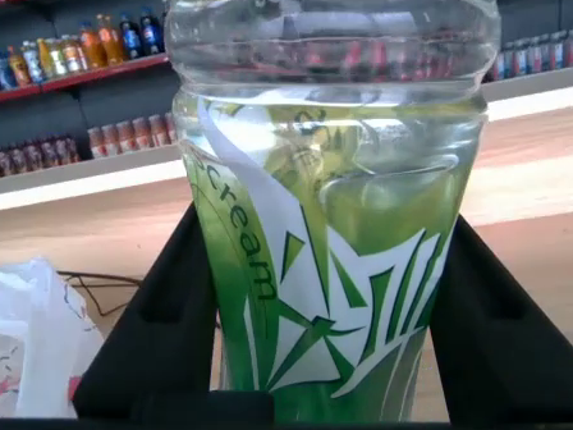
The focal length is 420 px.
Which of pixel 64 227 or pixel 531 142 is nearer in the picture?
pixel 531 142

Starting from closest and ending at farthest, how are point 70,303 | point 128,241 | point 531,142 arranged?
point 70,303 → point 531,142 → point 128,241

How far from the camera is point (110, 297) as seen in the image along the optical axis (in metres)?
0.57

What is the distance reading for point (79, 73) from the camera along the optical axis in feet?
5.61

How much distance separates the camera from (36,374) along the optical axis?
0.979ft

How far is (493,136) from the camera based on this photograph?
489mm

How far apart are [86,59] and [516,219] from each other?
1754 millimetres

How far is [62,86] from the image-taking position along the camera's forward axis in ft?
6.21

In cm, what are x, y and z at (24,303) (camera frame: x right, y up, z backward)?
(-25.3, -8.6, -40.3)

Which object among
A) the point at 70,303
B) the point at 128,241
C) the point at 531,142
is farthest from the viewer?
the point at 128,241

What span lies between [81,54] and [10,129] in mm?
588

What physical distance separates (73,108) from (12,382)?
1828mm

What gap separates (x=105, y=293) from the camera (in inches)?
22.97

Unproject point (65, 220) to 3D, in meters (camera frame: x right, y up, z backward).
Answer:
(-0.324, -0.008, -0.612)

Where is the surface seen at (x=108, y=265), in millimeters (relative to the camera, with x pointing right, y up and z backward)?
(-270, -76, -632)

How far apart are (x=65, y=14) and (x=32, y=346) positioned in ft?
6.11

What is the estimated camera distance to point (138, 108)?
2.01 meters

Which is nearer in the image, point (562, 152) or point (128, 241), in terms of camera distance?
point (562, 152)

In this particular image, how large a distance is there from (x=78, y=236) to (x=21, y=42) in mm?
1594

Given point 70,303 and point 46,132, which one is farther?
point 46,132

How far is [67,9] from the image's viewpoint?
5.675ft

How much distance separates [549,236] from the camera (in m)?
0.48

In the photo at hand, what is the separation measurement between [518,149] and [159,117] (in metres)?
1.69
